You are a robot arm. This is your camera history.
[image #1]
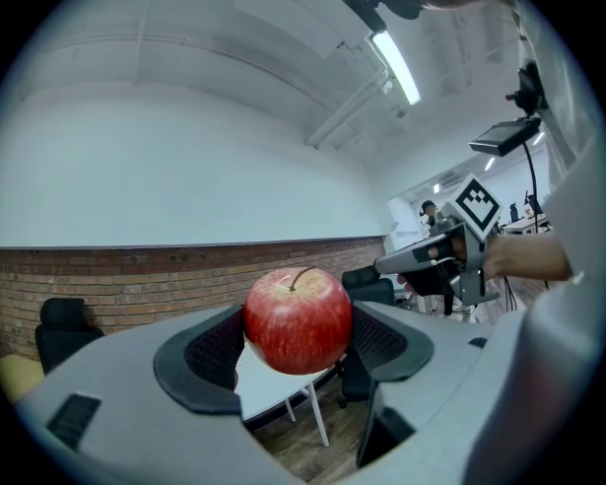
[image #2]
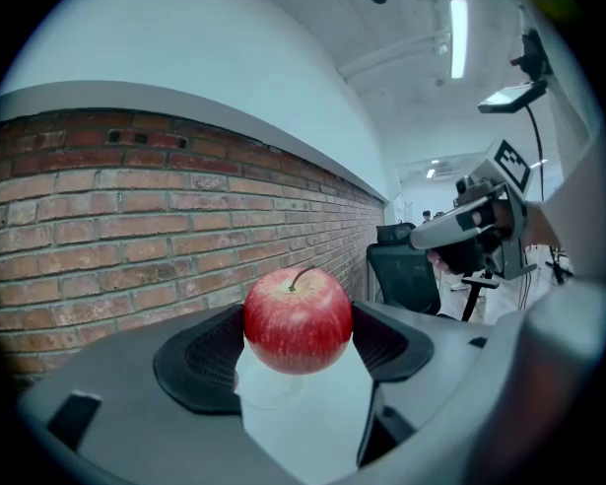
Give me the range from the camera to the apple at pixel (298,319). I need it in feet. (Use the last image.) 0.2
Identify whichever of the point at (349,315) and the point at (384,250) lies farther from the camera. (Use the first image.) point at (384,250)
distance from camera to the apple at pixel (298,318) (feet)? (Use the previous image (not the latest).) 0.2
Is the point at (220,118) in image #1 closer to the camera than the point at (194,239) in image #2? No.
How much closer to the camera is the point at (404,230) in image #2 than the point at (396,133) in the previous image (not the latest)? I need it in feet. 4.1
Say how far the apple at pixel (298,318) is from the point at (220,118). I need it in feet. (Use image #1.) 5.5
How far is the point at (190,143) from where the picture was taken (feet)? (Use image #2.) 1.0
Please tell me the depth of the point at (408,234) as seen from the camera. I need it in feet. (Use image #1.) 11.3
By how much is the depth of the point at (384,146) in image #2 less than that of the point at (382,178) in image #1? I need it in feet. 1.2
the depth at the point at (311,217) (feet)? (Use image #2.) 2.4
